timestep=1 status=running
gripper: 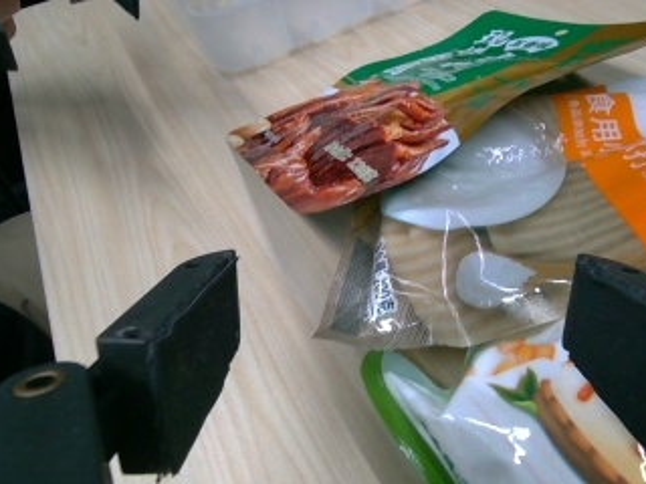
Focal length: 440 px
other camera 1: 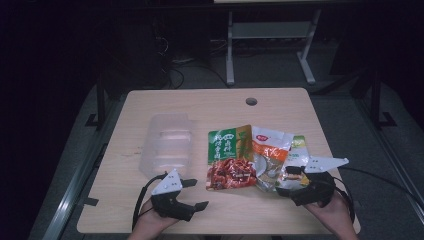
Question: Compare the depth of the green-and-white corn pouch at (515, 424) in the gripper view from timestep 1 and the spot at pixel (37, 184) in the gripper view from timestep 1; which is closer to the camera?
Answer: the green-and-white corn pouch at (515, 424) in the gripper view from timestep 1

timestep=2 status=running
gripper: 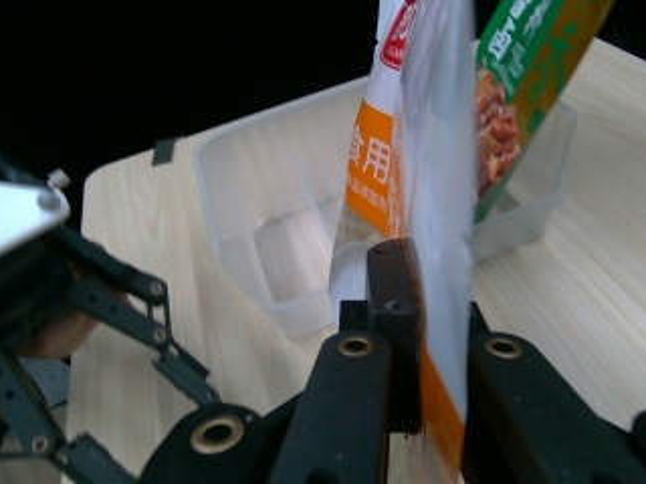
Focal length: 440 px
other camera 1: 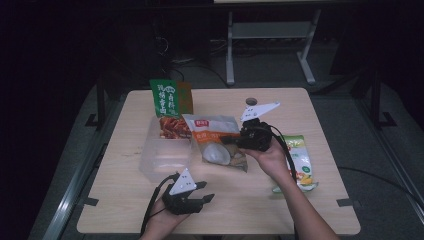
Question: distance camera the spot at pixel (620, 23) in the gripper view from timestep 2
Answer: 117.4 cm

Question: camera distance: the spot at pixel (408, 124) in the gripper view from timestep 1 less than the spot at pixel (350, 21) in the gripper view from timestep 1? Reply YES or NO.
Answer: YES

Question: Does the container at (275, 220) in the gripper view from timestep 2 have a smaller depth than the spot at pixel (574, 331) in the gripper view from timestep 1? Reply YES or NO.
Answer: NO

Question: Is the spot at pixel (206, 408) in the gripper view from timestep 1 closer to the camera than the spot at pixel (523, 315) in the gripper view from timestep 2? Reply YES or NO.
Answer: YES

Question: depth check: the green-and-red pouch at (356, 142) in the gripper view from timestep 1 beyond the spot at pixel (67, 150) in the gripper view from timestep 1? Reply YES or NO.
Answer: NO

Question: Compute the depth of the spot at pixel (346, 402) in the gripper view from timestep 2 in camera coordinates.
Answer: 5.9 cm

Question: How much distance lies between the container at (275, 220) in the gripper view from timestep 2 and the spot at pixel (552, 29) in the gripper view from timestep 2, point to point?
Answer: 24.9 cm

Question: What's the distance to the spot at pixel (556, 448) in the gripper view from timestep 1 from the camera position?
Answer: 10.9 cm

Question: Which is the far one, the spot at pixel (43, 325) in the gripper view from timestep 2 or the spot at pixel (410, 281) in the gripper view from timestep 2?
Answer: the spot at pixel (43, 325) in the gripper view from timestep 2

